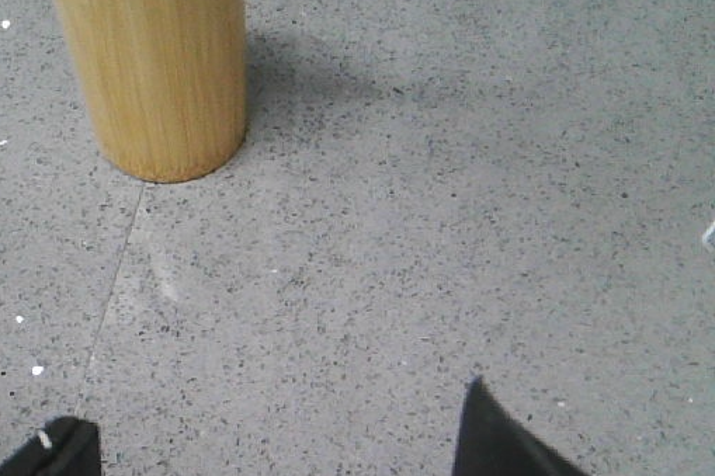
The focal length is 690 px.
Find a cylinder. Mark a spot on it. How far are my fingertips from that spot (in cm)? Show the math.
Where the fingertips would meet: pixel (278, 461), depth ≈ 11.7 cm
Cylinder: pixel (151, 20), depth ≈ 26.5 cm
Ahead = object depth − fingertip depth = 26.5 − 11.7 = 14.8 cm
Right of the fingertips ≈ -4.5 cm
Down from the fingertips ≈ -12.8 cm
Total distance = √(ahead² + right² + down²) = √(14.8² + (-4.5)² + (-12.8)²) = 20.1 cm
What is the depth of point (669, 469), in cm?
27.4
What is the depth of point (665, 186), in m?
0.347
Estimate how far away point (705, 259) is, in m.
0.324
